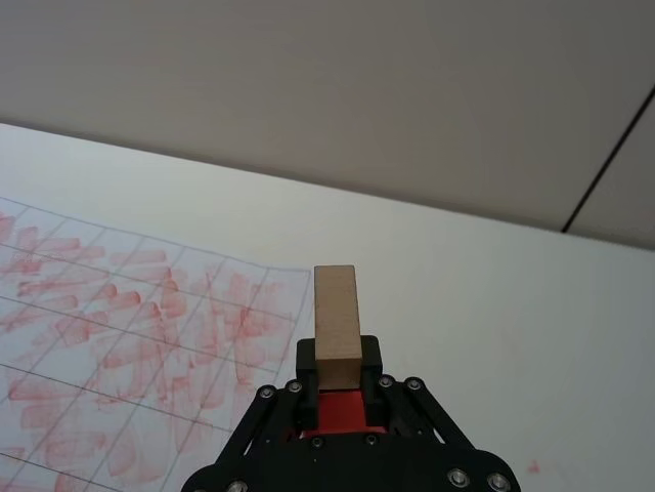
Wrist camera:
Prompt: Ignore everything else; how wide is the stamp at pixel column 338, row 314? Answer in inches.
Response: 0.7 in

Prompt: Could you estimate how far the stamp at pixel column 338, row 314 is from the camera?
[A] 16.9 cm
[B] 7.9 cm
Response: A

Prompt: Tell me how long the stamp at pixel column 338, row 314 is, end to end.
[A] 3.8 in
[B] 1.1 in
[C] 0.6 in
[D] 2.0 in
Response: D

